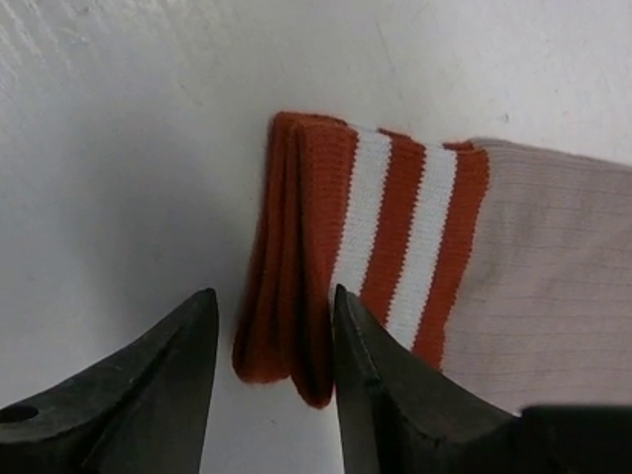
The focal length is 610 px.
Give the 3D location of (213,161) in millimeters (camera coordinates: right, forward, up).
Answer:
(-24, 139, 17)

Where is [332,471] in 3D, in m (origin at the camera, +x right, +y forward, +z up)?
(0.005, 0.175, -0.068)

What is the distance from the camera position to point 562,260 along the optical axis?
0.182 meters

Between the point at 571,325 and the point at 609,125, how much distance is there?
2.45 inches

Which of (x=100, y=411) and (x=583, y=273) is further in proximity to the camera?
(x=583, y=273)

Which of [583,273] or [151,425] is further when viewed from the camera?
[583,273]

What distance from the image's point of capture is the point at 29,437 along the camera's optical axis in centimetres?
5.7

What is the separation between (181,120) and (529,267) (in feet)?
0.356

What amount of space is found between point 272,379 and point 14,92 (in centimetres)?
9.0

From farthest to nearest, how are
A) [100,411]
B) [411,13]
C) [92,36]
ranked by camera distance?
[411,13] > [92,36] > [100,411]

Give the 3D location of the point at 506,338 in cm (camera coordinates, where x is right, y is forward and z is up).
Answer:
(5.7, 18.4, -3.0)

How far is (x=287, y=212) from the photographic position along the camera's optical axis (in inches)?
5.59

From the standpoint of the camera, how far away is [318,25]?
139 mm

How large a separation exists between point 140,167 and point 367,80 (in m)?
0.058

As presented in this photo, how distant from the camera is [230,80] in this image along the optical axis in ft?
0.445

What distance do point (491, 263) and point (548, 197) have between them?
0.025 m

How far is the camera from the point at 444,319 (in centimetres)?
17.2

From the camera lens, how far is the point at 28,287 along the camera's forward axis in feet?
0.436

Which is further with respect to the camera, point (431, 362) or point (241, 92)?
point (431, 362)

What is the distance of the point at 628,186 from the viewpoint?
18.1 cm

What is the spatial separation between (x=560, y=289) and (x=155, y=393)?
13.8 centimetres

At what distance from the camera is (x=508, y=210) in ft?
0.557

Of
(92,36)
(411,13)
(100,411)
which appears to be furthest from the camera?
(411,13)
